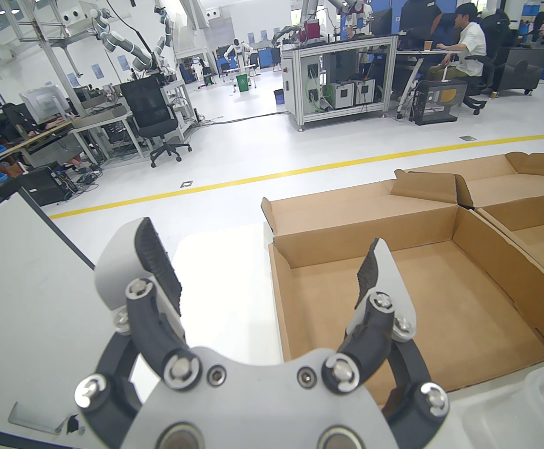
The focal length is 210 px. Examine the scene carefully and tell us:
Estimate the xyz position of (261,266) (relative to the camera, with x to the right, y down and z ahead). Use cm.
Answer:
(-2.1, 7.9, 40.4)

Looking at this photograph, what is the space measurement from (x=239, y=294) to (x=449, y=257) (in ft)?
1.150

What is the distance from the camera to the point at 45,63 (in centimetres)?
283.9

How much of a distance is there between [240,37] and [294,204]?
22.024ft

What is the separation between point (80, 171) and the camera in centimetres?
295.1

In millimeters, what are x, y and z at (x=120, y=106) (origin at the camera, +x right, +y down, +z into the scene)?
(-2132, -1664, 2804)

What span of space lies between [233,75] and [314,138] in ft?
15.574

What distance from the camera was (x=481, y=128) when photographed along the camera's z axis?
7.482 feet

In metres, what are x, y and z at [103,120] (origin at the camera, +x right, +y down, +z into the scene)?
(-2.363, -1.461, 2.773)

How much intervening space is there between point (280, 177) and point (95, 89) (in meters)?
3.791

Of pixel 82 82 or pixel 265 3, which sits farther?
pixel 265 3

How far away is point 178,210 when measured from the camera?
1862 mm

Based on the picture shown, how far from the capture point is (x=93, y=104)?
3.084 meters

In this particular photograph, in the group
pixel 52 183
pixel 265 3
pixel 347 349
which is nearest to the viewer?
pixel 347 349

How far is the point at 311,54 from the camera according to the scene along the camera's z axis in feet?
7.850

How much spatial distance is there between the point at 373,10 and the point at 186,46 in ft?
14.392

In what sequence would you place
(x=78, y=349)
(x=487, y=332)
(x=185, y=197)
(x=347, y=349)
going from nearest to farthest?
1. (x=347, y=349)
2. (x=487, y=332)
3. (x=78, y=349)
4. (x=185, y=197)

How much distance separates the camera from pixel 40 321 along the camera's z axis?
0.343 m

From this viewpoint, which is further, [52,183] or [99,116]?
[99,116]

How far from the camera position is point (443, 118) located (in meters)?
2.552

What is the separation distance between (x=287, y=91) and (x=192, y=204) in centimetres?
219.5

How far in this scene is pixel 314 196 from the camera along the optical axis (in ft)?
1.911

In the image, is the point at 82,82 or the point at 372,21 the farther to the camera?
the point at 82,82
